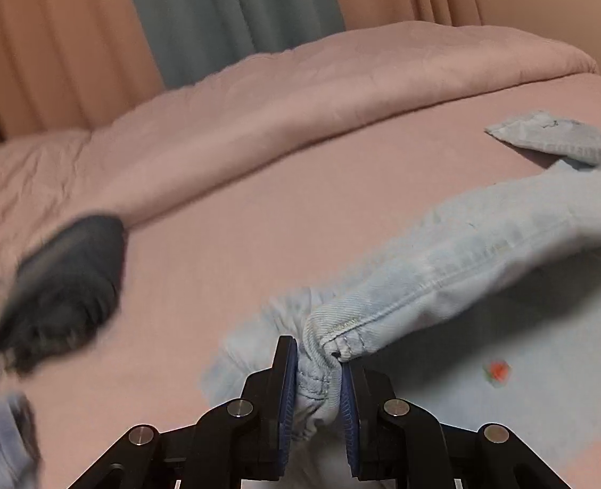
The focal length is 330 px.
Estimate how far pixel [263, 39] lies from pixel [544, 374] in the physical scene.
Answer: 46.5 in
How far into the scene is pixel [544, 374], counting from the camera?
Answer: 5.3 in
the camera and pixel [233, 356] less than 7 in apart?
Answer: yes
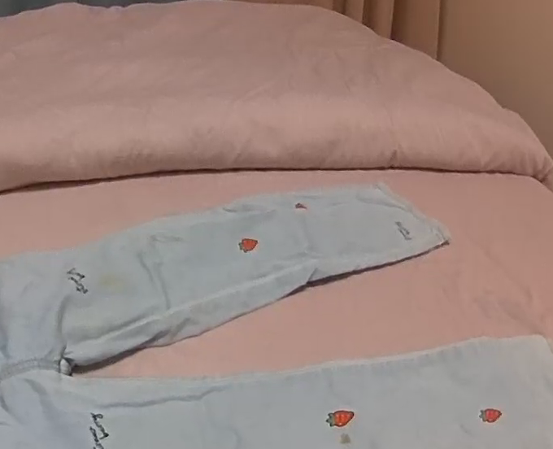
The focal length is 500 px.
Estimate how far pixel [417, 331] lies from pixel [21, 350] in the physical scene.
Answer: 12.5 in
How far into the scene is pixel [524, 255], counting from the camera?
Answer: 21.9 in
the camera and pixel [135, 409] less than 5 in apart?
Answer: no
